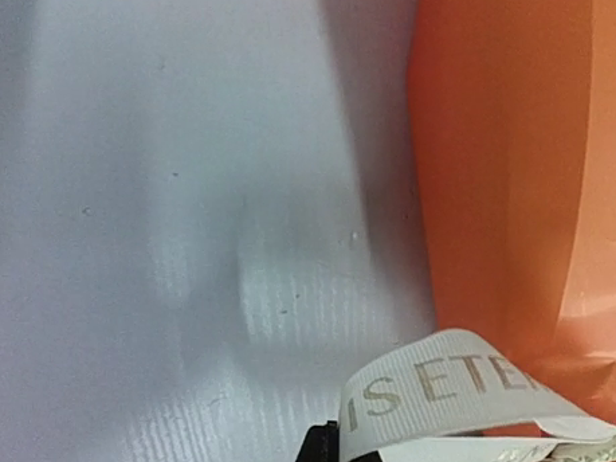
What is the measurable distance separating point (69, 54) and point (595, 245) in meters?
0.13

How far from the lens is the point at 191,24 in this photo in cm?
10.9

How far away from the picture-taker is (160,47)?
0.346ft

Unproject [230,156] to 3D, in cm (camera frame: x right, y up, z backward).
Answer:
(-2.1, 1.9, -11.8)

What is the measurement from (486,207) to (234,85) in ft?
0.24

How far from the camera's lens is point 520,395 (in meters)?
0.09

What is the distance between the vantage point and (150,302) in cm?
11.1

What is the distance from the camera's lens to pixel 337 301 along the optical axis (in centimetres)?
14.1

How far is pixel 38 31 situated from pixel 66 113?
0.071 feet

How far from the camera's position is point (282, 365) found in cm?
13.2

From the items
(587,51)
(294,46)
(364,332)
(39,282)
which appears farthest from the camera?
(364,332)

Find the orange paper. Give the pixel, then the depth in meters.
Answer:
(571,163), 0.084 meters

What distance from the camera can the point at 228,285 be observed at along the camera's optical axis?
121 mm

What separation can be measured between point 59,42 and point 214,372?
0.309 ft

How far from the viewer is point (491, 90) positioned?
0.09 m

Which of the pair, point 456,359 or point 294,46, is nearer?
point 456,359

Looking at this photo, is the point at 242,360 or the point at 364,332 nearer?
the point at 242,360

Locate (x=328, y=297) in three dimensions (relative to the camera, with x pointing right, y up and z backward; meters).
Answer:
(0.006, -0.020, -0.139)
